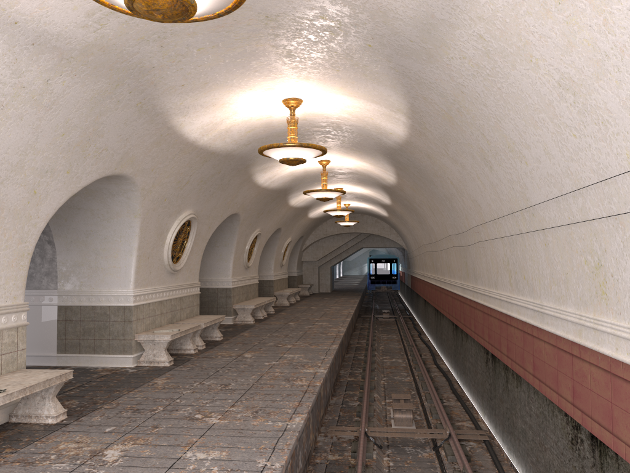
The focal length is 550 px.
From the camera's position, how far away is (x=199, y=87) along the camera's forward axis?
6.73 metres

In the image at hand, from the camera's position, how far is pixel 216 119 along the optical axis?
799cm

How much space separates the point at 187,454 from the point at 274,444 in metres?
0.77

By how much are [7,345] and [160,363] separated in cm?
320

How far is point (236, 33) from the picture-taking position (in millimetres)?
5578

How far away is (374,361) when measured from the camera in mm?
14597

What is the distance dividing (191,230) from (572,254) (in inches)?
308

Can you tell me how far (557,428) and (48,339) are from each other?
25.0 ft

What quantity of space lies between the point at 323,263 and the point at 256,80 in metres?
22.0

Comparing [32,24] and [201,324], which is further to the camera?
[201,324]

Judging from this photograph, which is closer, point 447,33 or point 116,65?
point 447,33

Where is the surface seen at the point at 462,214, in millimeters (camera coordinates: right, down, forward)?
(2402, -356, 8893)

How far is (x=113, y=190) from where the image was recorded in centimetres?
807

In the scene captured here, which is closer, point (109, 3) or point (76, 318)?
point (109, 3)

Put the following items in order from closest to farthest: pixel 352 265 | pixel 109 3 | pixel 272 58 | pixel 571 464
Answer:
pixel 109 3, pixel 571 464, pixel 272 58, pixel 352 265

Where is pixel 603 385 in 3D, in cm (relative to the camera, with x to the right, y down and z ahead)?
(216, 111, 407)

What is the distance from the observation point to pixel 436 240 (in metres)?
13.7

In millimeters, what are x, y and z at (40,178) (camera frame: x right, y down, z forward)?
(-2933, -616, 5838)

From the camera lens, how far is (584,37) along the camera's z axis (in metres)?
2.94

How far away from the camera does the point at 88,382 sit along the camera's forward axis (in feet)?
25.1

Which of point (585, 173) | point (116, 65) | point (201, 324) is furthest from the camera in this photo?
point (201, 324)

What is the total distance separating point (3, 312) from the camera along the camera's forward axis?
18.8ft

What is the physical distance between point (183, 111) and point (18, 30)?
2.97m
